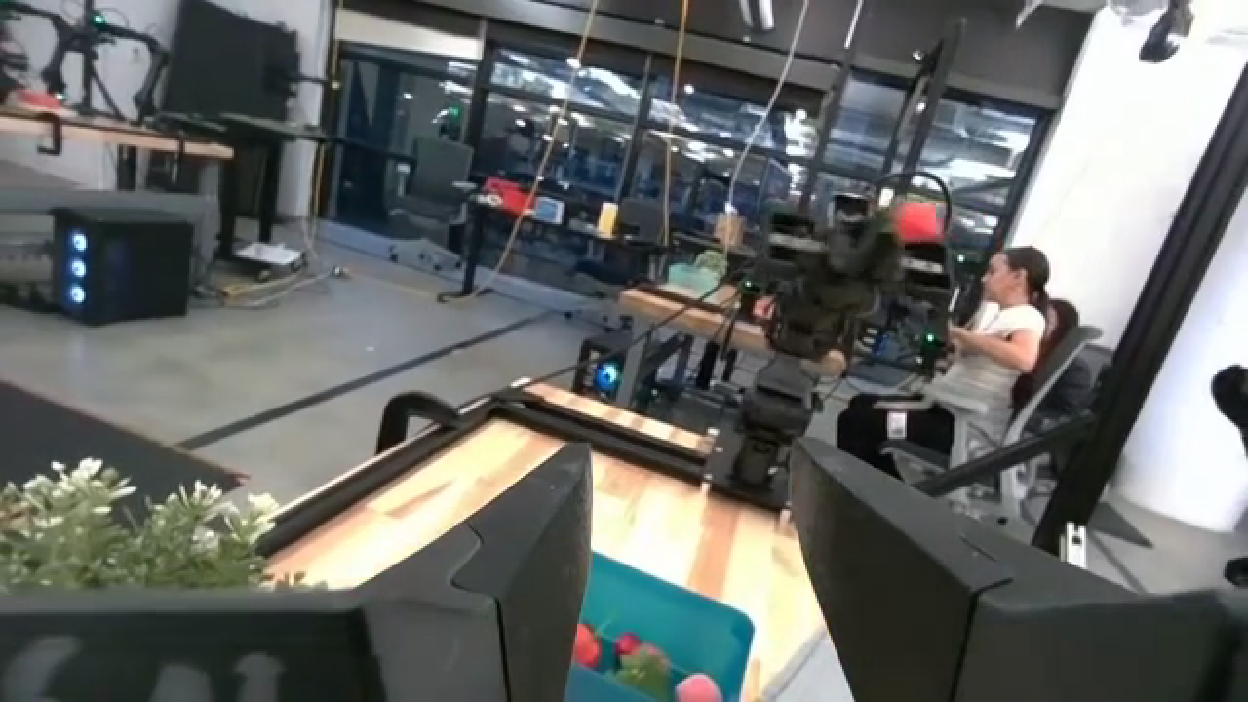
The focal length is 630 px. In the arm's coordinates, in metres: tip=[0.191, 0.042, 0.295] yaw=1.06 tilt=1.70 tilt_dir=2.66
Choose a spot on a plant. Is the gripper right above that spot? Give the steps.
Plant: at (75, 546)
Where the gripper would land: below the image
Gap right in the image ≈ -0.159 m
Gap up in the image ≈ 0.071 m
Image right, in the arm's axes = (cos(yaw), sin(yaw)) = (cos(1.06), sin(1.06)) = (0.489, 0.872)
Image up, in the arm's axes = (-sin(yaw), cos(yaw)) = (-0.872, 0.489)
Move = gap right * image right + gap up * image up = -0.159 * (0.489, 0.872) + 0.071 * (-0.872, 0.489) = (-0.140, -0.104) m
New position = tip + move = (0.191, 0.042) + (-0.140, -0.104) = (0.051, -0.062) m
Length of the move = sqrt((-0.140)^2 + (-0.104)^2) = 0.174 m
Lined up (within 0.02 m)? 0.174 >= 0.02, so no
